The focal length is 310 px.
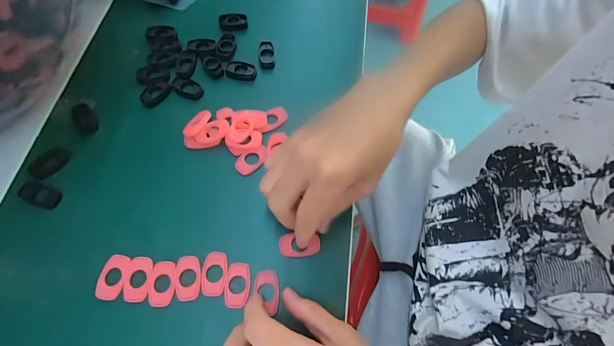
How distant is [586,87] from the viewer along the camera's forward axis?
22.8cm

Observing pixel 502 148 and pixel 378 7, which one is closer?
pixel 502 148

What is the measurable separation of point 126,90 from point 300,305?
25.9cm

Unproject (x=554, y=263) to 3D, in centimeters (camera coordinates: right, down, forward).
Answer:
(21.8, 7.9, 27.3)

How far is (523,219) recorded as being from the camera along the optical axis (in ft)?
0.979

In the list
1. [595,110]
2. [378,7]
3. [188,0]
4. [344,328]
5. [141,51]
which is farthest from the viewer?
[378,7]

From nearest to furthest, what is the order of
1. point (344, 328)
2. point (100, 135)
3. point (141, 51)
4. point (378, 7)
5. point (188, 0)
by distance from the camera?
1. point (344, 328)
2. point (100, 135)
3. point (141, 51)
4. point (188, 0)
5. point (378, 7)

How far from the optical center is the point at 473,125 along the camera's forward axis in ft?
1.640

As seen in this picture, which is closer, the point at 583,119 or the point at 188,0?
the point at 583,119

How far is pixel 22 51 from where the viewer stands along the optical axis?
0.717ft

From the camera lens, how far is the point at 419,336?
1.105 ft

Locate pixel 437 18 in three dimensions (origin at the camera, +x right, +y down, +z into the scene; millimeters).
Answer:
(135, -159, 320)

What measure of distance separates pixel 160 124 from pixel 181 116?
21mm

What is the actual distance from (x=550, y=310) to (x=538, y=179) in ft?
0.362

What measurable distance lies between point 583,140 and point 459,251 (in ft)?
0.524

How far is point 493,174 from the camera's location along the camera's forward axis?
12.72 inches

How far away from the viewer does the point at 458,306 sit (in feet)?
1.081

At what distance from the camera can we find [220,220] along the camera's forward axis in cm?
26.2

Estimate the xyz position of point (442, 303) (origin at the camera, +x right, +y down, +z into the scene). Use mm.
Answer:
(143, 138, 329)

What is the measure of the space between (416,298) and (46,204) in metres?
0.376

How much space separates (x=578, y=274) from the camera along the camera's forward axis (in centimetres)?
25.1

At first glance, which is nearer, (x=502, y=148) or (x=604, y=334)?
(x=604, y=334)

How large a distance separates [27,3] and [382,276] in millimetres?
429
